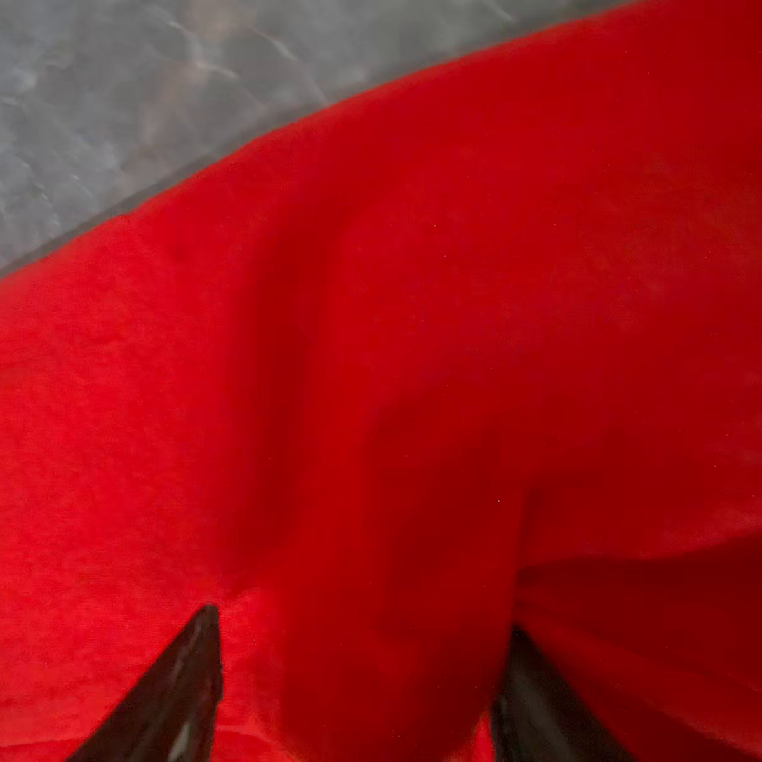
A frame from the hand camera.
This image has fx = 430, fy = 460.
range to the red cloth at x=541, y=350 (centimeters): 8.7
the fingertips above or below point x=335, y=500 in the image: below
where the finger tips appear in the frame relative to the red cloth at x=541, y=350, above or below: below
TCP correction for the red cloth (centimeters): 3.9 to the right, 5.3 up
